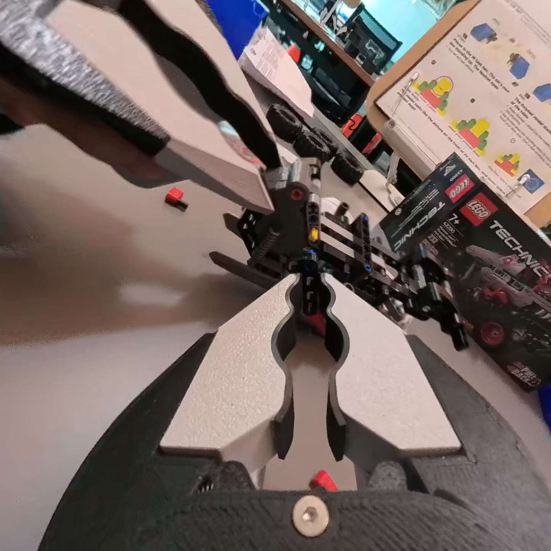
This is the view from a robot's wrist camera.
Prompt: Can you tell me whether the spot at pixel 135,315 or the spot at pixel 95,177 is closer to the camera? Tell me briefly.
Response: Should be the spot at pixel 135,315.

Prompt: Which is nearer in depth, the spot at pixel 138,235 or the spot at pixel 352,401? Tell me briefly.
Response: The spot at pixel 352,401 sits closer.

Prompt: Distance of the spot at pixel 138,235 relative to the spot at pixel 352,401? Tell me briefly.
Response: I get 18.7 centimetres.

